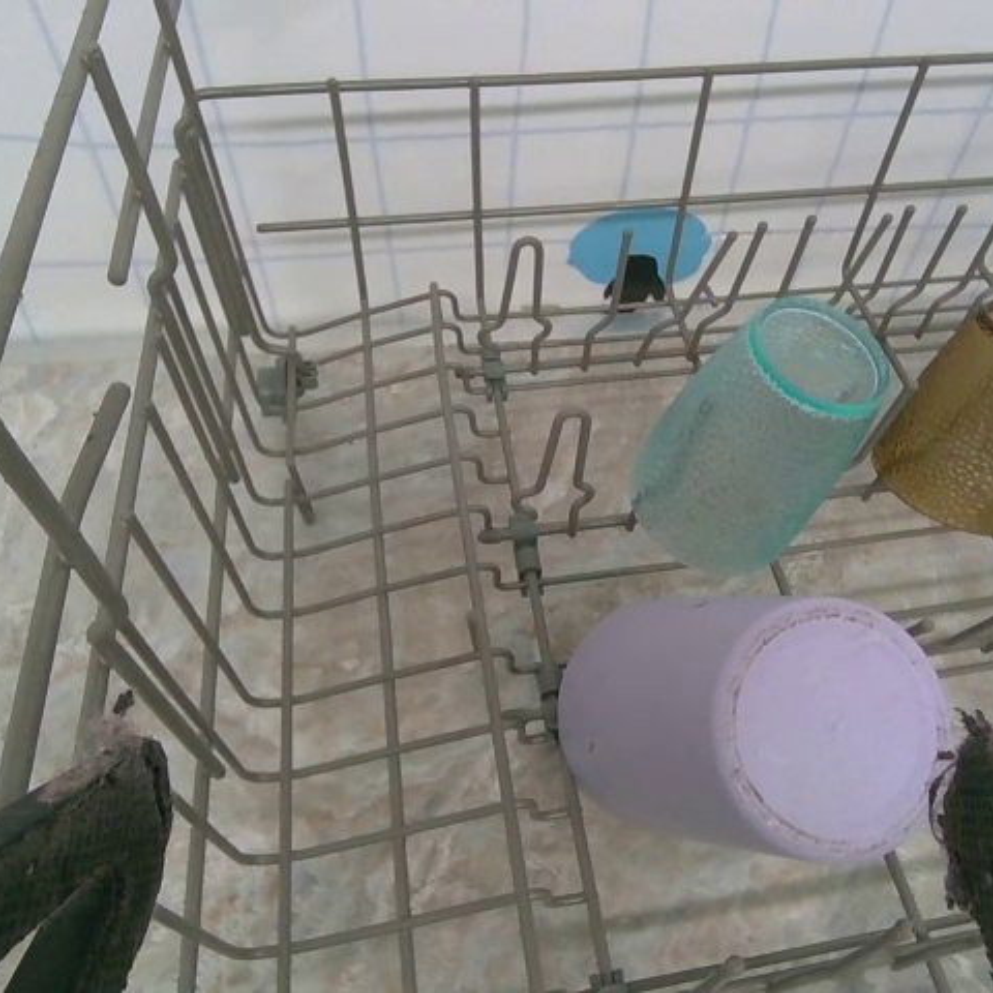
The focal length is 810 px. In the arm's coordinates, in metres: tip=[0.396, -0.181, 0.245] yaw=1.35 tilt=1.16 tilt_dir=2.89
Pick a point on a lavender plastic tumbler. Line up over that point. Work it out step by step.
Lavender plastic tumbler: pixel (778, 725)
Spot straight below the gripper: below the image
Error right in the image ≈ 0.056 m
Error up in the image ≈ 0.040 m
Image right, in the arm's axes = (cos(yaw), sin(yaw)) = (cos(1.35), sin(1.35)) = (0.219, 0.976)
Image up, in the arm's axes = (-sin(yaw), cos(yaw)) = (-0.976, 0.219)
Move = error right × image right + error up × image up = 0.056 × (0.219, 0.976) + 0.040 × (-0.976, 0.219) = (-0.027, 0.063) m
Goal = tip + move = (0.396, -0.181) + (-0.027, 0.063) = (0.369, -0.118) m
Distance to move = √((-0.027)² + 0.063²) = 0.069 m
Already lined up (within 0.02 m)? 0.069 ≥ 0.02, so no
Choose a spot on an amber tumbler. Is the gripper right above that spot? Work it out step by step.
Amber tumbler: pixel (975, 449)
Spot straight below the gripper: below the image
Error right in the image ≈ 0.179 m
Error up in the image ≈ 0.184 m
Image right, in the arm's axes = (cos(yaw), sin(yaw)) = (cos(1.35), sin(1.35)) = (0.219, 0.976)
Image up, in the arm's axes = (-sin(yaw), cos(yaw)) = (-0.976, 0.219)
Move = error right × image right + error up × image up = 0.179 × (0.219, 0.976) + 0.184 × (-0.976, 0.219) = (-0.140, 0.215) m
Goal = tip + move = (0.396, -0.181) + (-0.140, 0.215) = (0.256, 0.034) m
Distance to move = √((-0.140)² + 0.215²) = 0.257 m
Lined up (within 0.02 m)? 0.257 ≥ 0.02, so no
